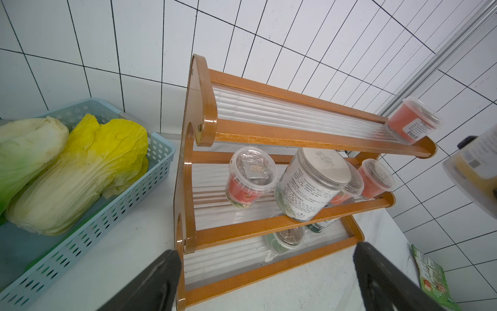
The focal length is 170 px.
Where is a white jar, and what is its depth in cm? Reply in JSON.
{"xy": [316, 176], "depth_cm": 23.3}
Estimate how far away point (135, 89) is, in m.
0.412
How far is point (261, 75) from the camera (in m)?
0.478
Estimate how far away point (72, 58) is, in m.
0.338
